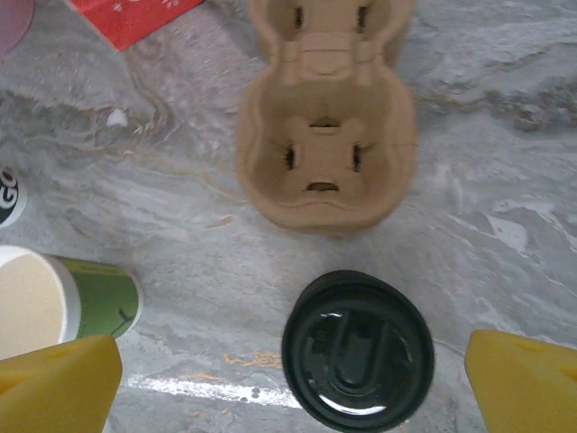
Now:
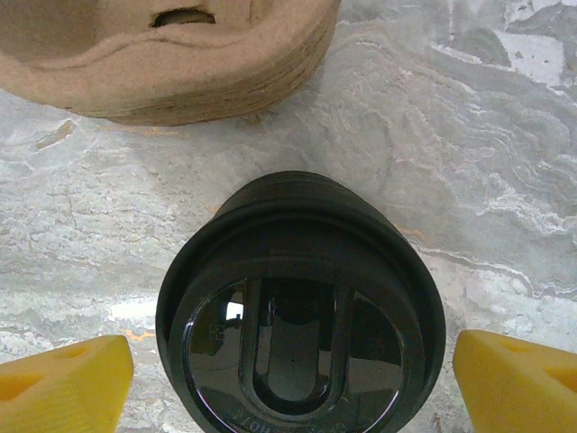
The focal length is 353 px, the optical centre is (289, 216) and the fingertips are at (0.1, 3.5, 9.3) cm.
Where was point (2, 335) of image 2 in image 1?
[142, 338]
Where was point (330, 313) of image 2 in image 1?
[379, 335]
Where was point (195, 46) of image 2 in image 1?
[342, 208]
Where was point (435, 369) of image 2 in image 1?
[427, 384]
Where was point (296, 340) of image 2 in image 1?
[359, 346]
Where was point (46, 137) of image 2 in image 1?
[214, 222]
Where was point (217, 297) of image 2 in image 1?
[327, 317]
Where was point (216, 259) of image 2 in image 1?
[330, 300]
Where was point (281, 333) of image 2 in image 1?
[352, 341]
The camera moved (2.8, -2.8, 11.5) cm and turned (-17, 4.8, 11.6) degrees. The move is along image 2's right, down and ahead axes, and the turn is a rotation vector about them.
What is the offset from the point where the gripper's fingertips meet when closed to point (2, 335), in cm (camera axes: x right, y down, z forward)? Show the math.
In image 1: (142, 338)
Lens distortion: small
With the camera's turn undone = (142, 338) rotated by (17, -4.8, -11.6) degrees = (134, 260)
Disparity in x = 134 − 2 = 132 px
Pixels from centre = 134 − 289 = -155 px
Depth = (focal length × move right − pixels from centre × move ahead) / disparity = (353 × 2.8 − (-155) × 11.5) / 132 = (988.4 − (-1782.5)) / 132 = 2770.9 / 132 = 21.0 cm
Right of the camera ≈ -17.3 cm
Down from the camera ≈ 7.1 cm
Offset = (right, down, depth) − fingertips = (-17.3, 7.1, 21.0) − (0.1, 3.5, 9.3) = (-17.4, 3.6, 11.7) cm
Between the fingers? no
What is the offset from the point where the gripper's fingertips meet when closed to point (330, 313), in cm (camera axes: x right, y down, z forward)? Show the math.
In image 1: (379, 335)
Lens distortion: small
With the camera's turn undone = (379, 335) rotated by (17, -4.8, -11.6) degrees = (355, 210)
Disparity in y = 210 − 313 = -103 px
Pixels from centre = 210 − 216 = -6 px
Depth = (focal length × move down − pixels from centre × move ahead) / disparity = (353 × (-2.8) − (-6) × 11.5) / (-103) = (-988.4 − (-69)) / (-103) = -919.4 / (-103) = 8.9 cm
Right of the camera = (x − centre x) × depth / focal length = (330 − 289) × 8.9 / 353 = 1.0 cm
Down from the camera = (y − centre y) × depth / focal length = (313 − 216) × 8.9 / 353 = 2.4 cm
Offset = (right, down, depth) − fingertips = (1.0, 2.4, 8.9) − (0.1, 3.5, 9.3) = (0.9, -1.1, -0.4) cm
Between the fingers? maybe
